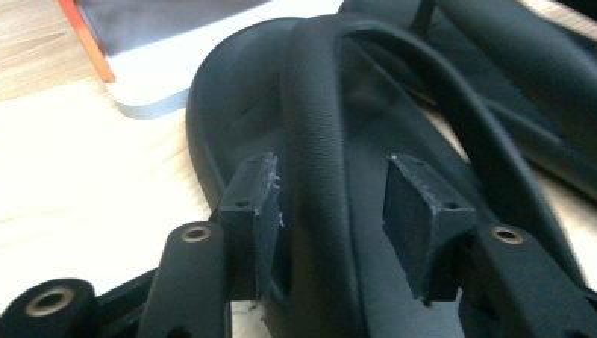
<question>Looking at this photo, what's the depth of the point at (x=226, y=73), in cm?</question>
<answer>19.3 centimeters.</answer>
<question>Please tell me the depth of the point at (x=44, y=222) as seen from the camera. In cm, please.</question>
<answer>15.9 centimeters.</answer>
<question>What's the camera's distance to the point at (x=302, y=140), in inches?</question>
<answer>3.5 inches.</answer>
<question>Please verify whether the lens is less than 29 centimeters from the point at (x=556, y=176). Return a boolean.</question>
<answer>True</answer>
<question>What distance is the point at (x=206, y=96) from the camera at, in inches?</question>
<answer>7.2 inches.</answer>
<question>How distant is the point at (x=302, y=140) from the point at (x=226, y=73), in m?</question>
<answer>0.123 meters.</answer>
